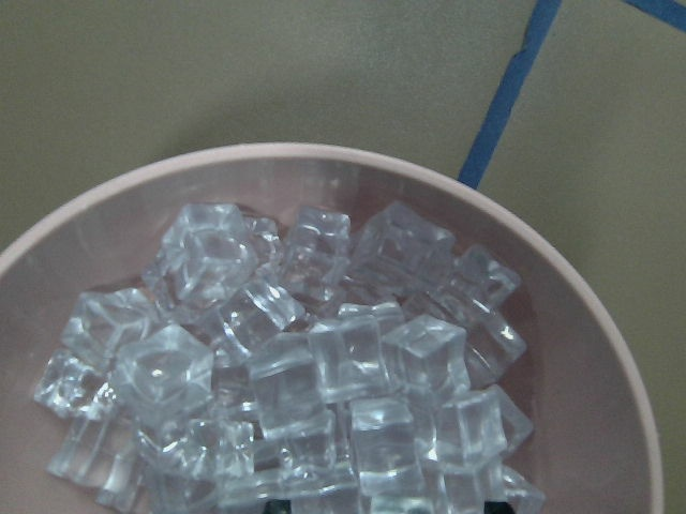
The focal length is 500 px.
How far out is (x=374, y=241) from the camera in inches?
6.32

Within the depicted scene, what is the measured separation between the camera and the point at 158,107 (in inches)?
8.37

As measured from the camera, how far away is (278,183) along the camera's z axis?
0.145m

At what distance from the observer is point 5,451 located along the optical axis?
15.7cm

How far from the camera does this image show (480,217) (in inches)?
5.15

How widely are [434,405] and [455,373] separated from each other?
12 mm

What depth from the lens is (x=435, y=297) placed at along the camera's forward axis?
163 mm

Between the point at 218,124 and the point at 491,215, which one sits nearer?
the point at 491,215

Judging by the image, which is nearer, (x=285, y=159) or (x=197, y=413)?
(x=285, y=159)

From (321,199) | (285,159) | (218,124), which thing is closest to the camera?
(285,159)

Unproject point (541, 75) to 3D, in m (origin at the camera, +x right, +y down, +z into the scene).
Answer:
(0.087, -0.080, 0.219)

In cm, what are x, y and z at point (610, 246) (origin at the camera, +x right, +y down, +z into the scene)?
(12.2, -0.4, 22.8)

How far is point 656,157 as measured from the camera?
22.5 cm

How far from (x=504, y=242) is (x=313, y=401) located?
79mm

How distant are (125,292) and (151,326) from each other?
0.046 ft

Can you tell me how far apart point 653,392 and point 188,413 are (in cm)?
21.1

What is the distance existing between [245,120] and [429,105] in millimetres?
80

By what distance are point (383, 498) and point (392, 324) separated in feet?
0.182

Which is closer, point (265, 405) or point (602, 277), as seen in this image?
point (265, 405)

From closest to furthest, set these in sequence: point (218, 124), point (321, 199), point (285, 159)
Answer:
point (285, 159)
point (321, 199)
point (218, 124)

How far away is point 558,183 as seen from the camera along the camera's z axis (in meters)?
0.224

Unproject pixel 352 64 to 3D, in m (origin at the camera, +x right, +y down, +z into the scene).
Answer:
(0.003, -0.083, 0.215)

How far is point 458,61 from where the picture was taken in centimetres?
21.7
